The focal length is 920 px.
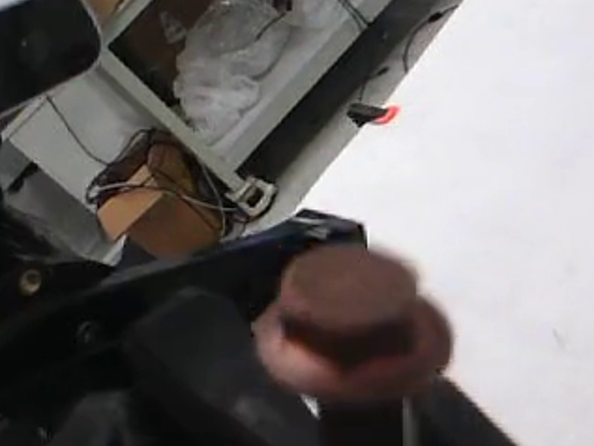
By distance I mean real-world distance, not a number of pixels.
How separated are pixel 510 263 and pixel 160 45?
2.326 meters

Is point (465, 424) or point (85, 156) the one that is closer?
point (465, 424)

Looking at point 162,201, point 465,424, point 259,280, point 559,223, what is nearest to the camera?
point 465,424

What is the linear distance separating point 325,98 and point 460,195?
2.208 meters

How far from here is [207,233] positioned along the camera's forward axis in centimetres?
263.5

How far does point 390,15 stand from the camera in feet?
9.504

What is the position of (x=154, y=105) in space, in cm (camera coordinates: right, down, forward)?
(-39.0, -32.1, 249.2)

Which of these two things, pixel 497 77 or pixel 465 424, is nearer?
pixel 465 424

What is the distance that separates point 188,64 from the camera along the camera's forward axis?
107.40 inches

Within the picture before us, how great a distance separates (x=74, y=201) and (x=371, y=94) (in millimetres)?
1243

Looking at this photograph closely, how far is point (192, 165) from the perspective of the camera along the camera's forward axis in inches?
106.66

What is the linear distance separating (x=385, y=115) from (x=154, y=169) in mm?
1901

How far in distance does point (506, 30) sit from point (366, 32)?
7.296 feet

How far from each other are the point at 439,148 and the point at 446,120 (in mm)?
33

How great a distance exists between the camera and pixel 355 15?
270.1 cm

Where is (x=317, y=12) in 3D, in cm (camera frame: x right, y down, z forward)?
(6.4, -65.1, 281.7)

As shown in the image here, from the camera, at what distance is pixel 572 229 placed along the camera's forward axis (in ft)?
1.782

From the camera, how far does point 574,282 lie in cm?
51.6

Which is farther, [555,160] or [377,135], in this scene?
[377,135]

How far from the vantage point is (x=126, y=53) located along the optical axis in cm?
267.3

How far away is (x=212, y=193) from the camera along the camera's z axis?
2691 millimetres

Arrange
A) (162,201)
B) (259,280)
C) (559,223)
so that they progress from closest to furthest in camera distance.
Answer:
(259,280), (559,223), (162,201)

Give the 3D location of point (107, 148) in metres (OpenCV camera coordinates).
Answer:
(-0.610, -0.239, 2.935)
